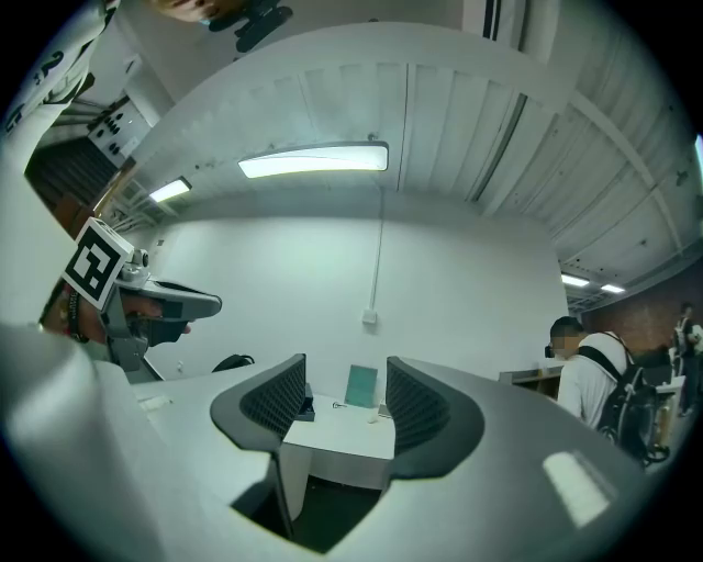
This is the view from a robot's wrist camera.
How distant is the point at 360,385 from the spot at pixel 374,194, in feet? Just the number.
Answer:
5.2
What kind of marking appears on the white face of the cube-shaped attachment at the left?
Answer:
A black-and-white square fiducial pattern
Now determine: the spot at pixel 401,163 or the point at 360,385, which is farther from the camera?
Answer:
spot at pixel 401,163
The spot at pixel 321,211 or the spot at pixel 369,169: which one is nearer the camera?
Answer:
spot at pixel 369,169
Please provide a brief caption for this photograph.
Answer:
Fisheye view of a gripper facing a white desk
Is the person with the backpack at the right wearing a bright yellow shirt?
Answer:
No, the shirt is white.
